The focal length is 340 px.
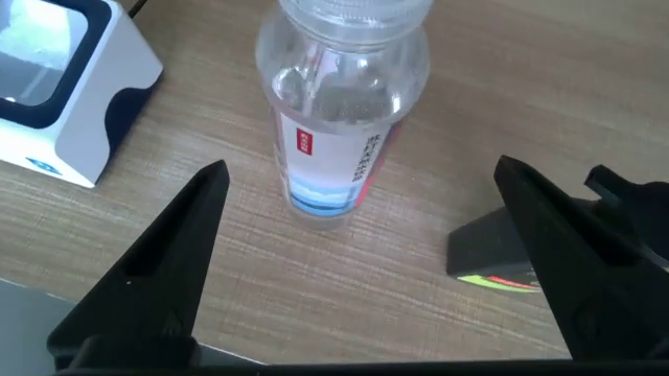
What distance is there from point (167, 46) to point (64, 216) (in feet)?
0.534

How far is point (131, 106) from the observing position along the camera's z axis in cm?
26.5

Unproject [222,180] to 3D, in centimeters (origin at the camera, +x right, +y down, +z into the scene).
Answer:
(-3.9, -0.3, 11.7)

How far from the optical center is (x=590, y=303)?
0.252ft

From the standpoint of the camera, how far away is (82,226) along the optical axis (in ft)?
0.818

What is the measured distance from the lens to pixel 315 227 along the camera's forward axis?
261 millimetres

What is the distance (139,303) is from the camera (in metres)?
0.071

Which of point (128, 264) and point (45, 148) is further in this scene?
point (45, 148)

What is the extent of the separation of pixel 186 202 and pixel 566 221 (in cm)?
10.5

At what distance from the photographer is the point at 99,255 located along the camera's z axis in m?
0.245

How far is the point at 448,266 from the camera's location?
0.846ft

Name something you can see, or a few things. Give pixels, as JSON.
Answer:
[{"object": "bottle", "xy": [340, 115]}]

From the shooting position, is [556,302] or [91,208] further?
[91,208]

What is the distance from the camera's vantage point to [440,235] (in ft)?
0.874

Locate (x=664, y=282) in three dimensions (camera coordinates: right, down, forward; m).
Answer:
(0.070, 0.020, 0.072)

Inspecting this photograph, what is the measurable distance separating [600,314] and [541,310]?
0.713 feet

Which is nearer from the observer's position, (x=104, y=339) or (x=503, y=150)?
(x=104, y=339)
